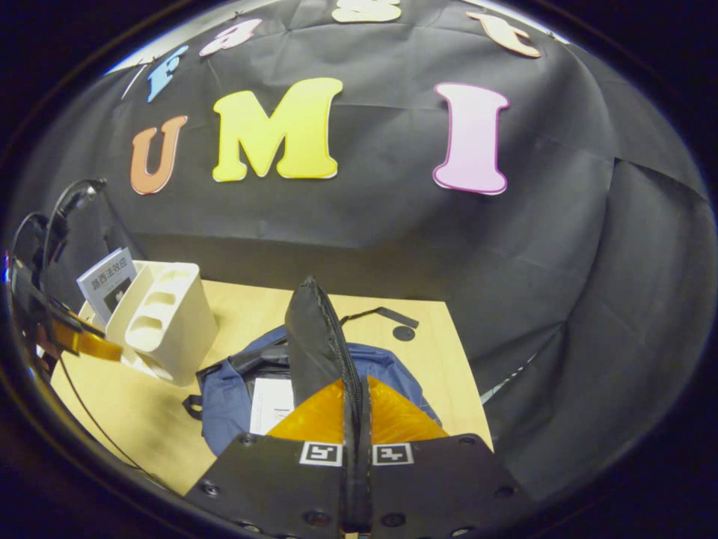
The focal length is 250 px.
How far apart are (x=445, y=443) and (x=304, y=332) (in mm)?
131

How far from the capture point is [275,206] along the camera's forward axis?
601mm

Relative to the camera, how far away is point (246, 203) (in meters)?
0.608

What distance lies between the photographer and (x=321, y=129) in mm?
481

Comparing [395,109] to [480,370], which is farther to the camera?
[480,370]

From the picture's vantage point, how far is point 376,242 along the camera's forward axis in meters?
0.607

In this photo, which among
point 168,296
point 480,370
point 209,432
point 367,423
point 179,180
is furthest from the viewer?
point 480,370

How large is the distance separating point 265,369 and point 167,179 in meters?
0.736

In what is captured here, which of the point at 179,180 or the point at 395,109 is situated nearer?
the point at 395,109

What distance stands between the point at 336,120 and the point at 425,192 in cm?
27.7

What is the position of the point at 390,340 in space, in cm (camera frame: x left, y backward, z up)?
(-7.7, -56.0, -19.0)

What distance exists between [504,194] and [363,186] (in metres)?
0.328

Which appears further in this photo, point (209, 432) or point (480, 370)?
point (480, 370)

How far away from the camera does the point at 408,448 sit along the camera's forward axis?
0.190ft

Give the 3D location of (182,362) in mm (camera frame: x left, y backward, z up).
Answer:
(351, -358, -197)

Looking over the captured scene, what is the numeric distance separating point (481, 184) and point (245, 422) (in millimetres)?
694

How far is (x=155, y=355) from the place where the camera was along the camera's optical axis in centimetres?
28.1

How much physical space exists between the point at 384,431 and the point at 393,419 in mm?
10

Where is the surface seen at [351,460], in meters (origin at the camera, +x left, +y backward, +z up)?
(0.002, -0.056, -0.069)

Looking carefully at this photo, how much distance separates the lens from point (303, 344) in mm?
165

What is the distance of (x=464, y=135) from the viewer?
0.425 meters

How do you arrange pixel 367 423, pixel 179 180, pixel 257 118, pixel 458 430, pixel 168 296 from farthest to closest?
pixel 179 180, pixel 257 118, pixel 168 296, pixel 458 430, pixel 367 423

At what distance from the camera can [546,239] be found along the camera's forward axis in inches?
19.65
